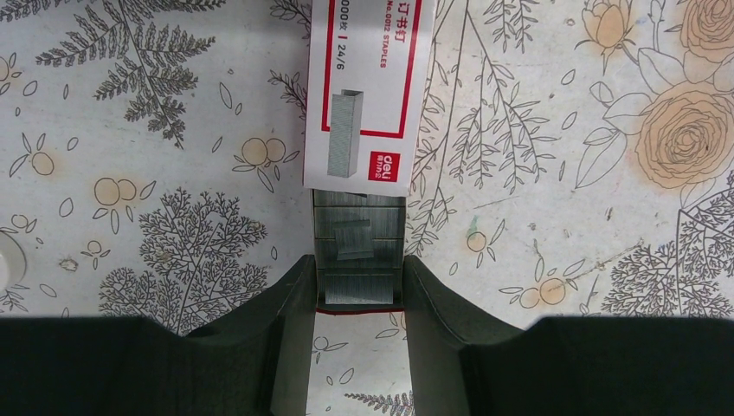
What's the fingertip-to-target distance if the target is the staple box seen at <368, 87> (centimeters)?
Answer:
Roughly 6.6 cm
